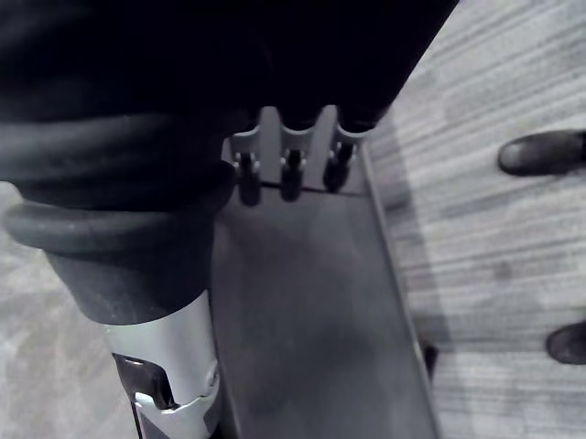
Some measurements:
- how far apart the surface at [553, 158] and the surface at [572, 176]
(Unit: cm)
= 5.5
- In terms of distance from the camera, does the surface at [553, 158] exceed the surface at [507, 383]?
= No
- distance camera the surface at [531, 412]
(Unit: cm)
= 49.6
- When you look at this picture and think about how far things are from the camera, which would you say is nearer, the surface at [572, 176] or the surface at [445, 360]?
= surface at [572, 176]
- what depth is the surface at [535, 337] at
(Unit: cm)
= 49.0
